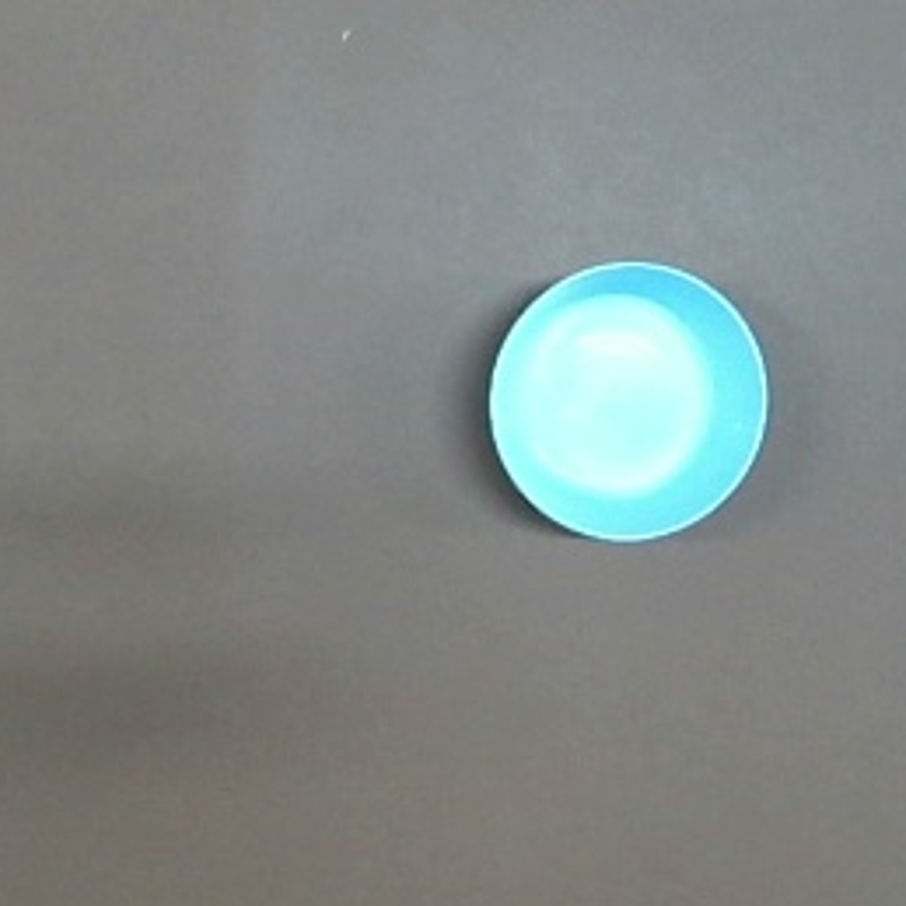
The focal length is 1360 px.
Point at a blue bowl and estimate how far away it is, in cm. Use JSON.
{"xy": [627, 400], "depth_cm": 62.5}
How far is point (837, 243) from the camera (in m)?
0.62
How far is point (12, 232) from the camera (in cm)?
61.6
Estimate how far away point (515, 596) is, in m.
0.64
